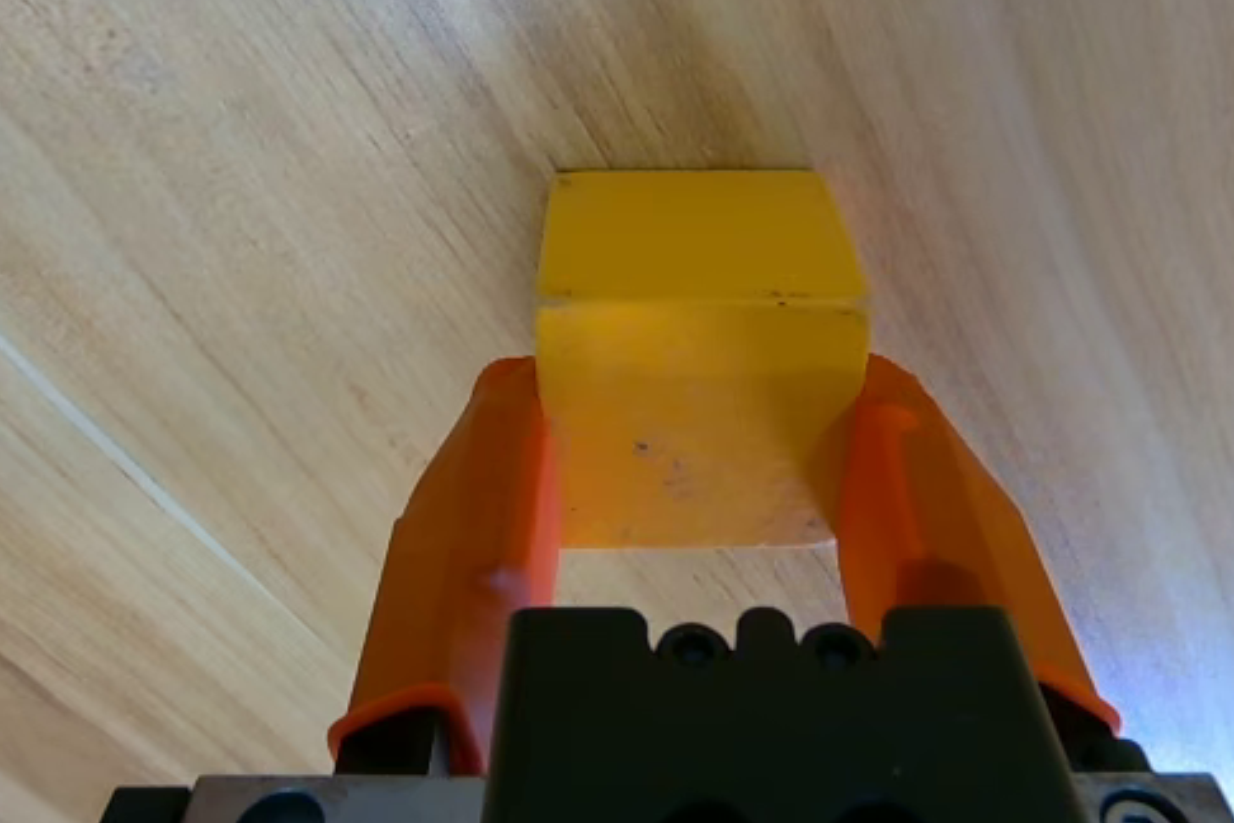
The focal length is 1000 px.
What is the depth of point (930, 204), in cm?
15.2
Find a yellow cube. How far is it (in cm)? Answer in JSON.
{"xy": [699, 290], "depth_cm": 11.8}
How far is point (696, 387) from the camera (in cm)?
12.4
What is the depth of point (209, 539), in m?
0.187
